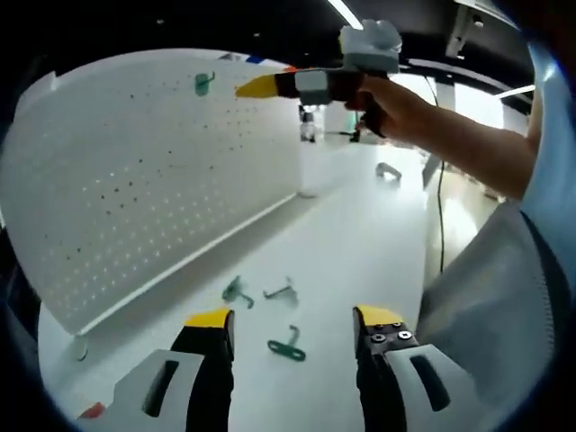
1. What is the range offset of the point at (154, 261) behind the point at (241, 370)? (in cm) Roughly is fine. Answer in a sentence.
The point at (154, 261) is more remote from the camera than the point at (241, 370) by 11 cm.
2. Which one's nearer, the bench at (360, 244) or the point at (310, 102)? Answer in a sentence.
In the comparison between the bench at (360, 244) and the point at (310, 102), the closer to the camera is the point at (310, 102).
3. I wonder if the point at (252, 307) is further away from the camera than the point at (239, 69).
No
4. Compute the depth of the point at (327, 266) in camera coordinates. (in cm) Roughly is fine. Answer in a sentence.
In this image, the depth of the point at (327, 266) is roughly 30 cm.
